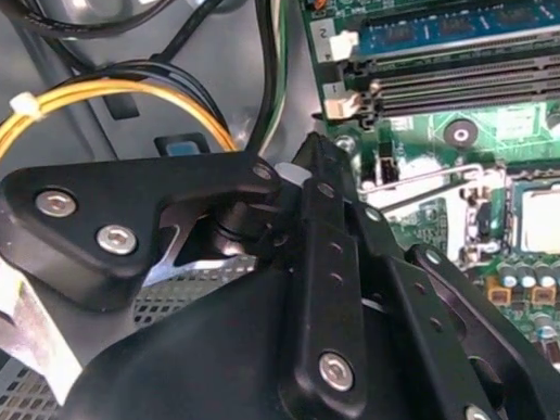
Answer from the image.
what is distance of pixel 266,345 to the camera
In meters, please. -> Roughly 0.073 m.
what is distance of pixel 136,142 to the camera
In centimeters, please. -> Roughly 20.5 cm.
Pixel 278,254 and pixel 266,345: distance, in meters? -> Roughly 0.040 m.
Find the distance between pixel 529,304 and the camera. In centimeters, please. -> Roughly 20.3 cm.
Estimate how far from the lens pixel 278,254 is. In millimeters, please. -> Roughly 111 mm.
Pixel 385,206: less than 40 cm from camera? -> Yes.
